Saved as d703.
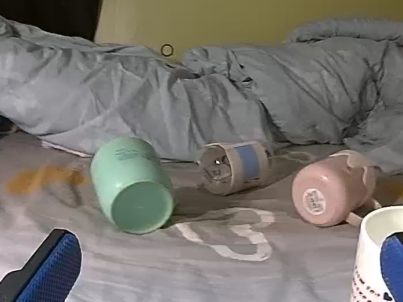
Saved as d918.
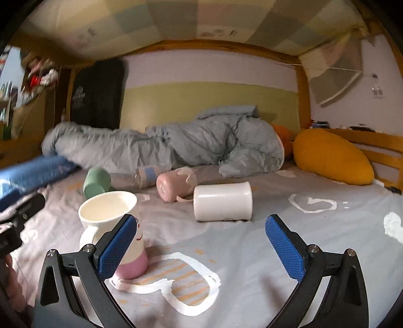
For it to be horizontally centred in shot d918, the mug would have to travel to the right.
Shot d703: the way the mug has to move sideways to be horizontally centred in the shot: right.
